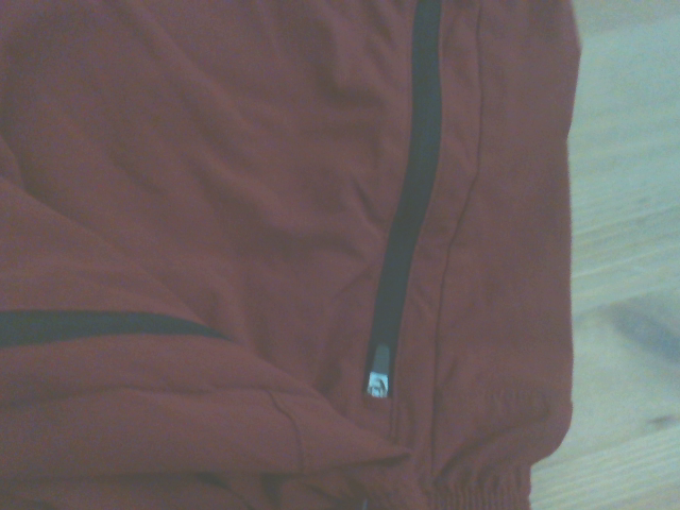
Question: Camera distance of the spot at column 478, row 58?
Answer: The depth is 24.1 cm.

Question: Give the 3D distance separating the spot at column 242, row 88 and the spot at column 72, row 241.
Answer: Around 7.7 cm, point to point.

Question: Estimate depth: the dark pocket zipper at column 408, row 201.
Answer: Roughly 22.4 cm from the viewpoint.

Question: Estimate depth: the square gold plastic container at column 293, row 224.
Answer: The camera can't see the square gold plastic container from here.

